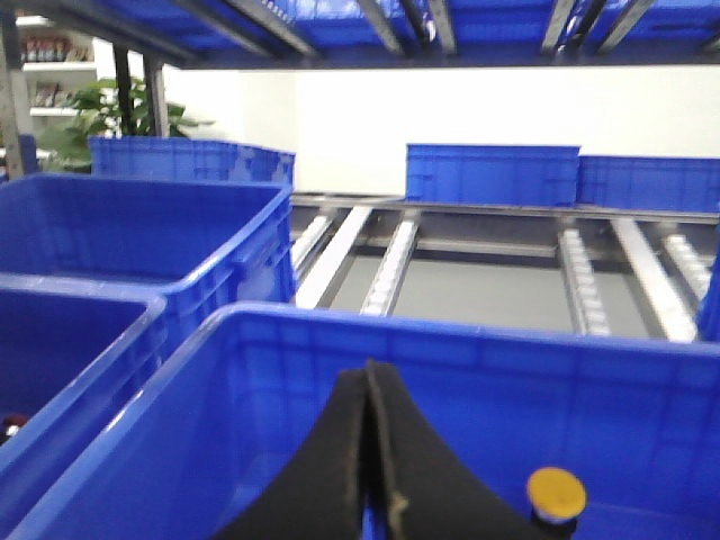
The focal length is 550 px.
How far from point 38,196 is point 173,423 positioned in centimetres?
63.0

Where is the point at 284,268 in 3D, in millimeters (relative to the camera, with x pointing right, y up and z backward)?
(-100, -15, -764)

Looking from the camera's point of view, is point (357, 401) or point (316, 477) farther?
point (357, 401)

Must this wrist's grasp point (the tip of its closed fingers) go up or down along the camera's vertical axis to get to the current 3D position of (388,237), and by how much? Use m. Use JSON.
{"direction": "up", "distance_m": 0.071}

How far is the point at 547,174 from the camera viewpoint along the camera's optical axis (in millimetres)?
1390

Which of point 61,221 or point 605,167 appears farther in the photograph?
point 605,167

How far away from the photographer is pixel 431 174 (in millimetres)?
1455

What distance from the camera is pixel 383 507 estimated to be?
84mm

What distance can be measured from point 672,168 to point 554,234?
0.824m

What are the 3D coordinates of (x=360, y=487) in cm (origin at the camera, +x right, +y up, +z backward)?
(0.1, -3.3, -7.9)

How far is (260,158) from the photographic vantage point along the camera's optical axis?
1782mm

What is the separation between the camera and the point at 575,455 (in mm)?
445

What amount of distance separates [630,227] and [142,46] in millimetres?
1645

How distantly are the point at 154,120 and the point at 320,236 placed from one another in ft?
4.543

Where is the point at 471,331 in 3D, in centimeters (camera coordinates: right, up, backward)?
(8.7, -5.6, -41.8)

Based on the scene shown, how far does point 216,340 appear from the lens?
439 mm

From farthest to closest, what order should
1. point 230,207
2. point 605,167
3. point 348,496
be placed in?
point 605,167
point 230,207
point 348,496

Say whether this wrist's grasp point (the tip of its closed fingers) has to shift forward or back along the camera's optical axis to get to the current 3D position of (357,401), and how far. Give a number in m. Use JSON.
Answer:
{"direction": "back", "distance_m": 0.020}

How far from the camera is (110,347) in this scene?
41.5cm

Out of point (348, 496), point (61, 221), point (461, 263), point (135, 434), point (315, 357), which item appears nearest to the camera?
point (348, 496)

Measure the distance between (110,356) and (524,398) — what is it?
31.2cm

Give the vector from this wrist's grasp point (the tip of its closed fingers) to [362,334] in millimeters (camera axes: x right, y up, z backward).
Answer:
(2, -30, -323)

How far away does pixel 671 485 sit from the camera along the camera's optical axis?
43.7cm

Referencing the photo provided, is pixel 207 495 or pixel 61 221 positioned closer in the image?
pixel 207 495

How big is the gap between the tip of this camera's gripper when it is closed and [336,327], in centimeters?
32.7

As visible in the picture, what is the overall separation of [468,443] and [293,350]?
6.52 inches

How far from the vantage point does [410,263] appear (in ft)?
3.516
